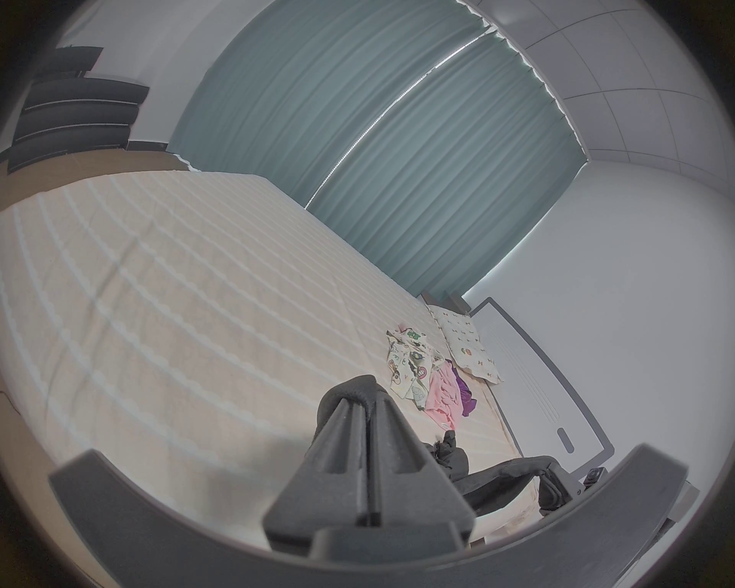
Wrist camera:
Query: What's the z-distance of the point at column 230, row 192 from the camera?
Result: ~66.3 centimeters
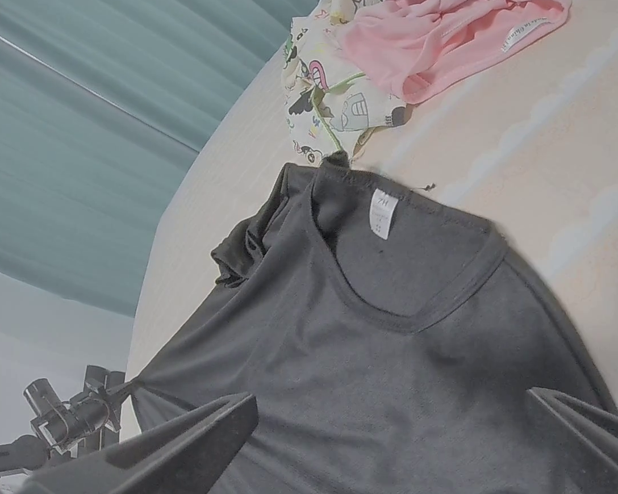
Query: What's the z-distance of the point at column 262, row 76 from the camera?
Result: ~96.6 centimeters
